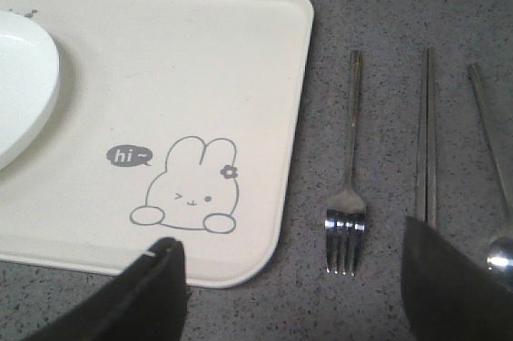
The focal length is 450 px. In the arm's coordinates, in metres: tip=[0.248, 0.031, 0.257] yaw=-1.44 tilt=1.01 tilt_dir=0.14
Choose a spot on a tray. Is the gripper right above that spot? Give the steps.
Tray: pixel (164, 141)
Where the gripper would land: below the picture
Offset right in the picture ≈ -0.095 m
Offset up in the picture ≈ 0.149 m
Picture right, in the arm's axes = (cos(yaw), sin(yaw)) = (cos(-1.44), sin(-1.44)) = (0.130, -0.991)
Picture up, in the arm's axes = (-sin(yaw), cos(yaw)) = (0.991, 0.130)
Move = offset right × picture right + offset up × picture up = -0.095 × (0.130, -0.991) + 0.149 × (0.991, 0.130) = (0.135, 0.114) m
Goal = tip + move = (0.248, 0.031) + (0.135, 0.114) = (0.383, 0.145) m
Distance to move = √(0.135² + 0.114²) = 0.177 m
Lined up (within 0.02 m)? 0.177 ≥ 0.02, so no
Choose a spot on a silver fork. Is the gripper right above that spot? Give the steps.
Silver fork: pixel (346, 206)
Where the gripper would land: below the picture
Offset right in the picture ≈ 0.029 m
Offset up in the picture ≈ 0.094 m
Picture right, in the arm's axes = (cos(yaw), sin(yaw)) = (cos(-1.44), sin(-1.44)) = (0.130, -0.991)
Picture up, in the arm's axes = (-sin(yaw), cos(yaw)) = (0.991, 0.130)
Move = offset right × picture right + offset up × picture up = 0.029 × (0.130, -0.991) + 0.094 × (0.991, 0.130) = (0.097, -0.017) m
Goal = tip + move = (0.248, 0.031) + (0.097, -0.017) = (0.345, 0.014) m
Distance to move = √(0.097² + (-0.017)²) = 0.098 m
Lined up (within 0.02 m)? 0.098 ≥ 0.02, so no
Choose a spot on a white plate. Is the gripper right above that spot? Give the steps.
White plate: pixel (29, 54)
Where the gripper would land: below the picture
Offset right in the picture ≈ -0.215 m
Offset up in the picture ≈ 0.232 m
Picture right, in the arm's axes = (cos(yaw), sin(yaw)) = (cos(-1.44), sin(-1.44)) = (0.130, -0.991)
Picture up, in the arm's axes = (-sin(yaw), cos(yaw)) = (0.991, 0.130)
Move = offset right × picture right + offset up × picture up = -0.215 × (0.130, -0.991) + 0.232 × (0.991, 0.130) = (0.202, 0.243) m
Goal = tip + move = (0.248, 0.031) + (0.202, 0.243) = (0.450, 0.274) m
Distance to move = √(0.202² + 0.243²) = 0.316 m
Lined up (within 0.02 m)? 0.316 ≥ 0.02, so no
